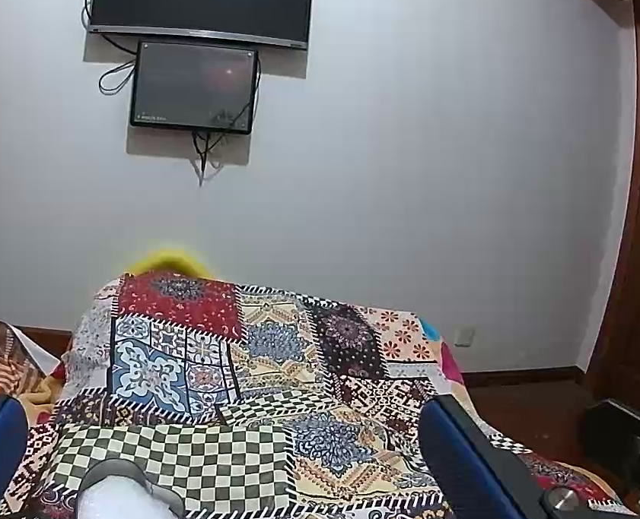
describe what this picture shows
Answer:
a room with a colorful patchwork-style cloth spread out in front of a pale wall, where two dark screens hang with loose cables.
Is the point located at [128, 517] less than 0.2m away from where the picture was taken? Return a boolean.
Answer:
false
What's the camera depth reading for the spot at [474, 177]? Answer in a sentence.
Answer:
The spot at [474, 177] sits about 1.79m away.
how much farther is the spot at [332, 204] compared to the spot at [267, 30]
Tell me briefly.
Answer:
0.27m, approximately.
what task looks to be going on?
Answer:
unclear, maybe handling the patterned cloth
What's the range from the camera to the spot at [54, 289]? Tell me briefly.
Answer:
About 1.46m from the camera.
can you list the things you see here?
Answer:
a patchwork-patterned cloth, two dark screens on the wall with cables, a yellow rounded thing, a wall outlet, and dark gripper parts at the edges.
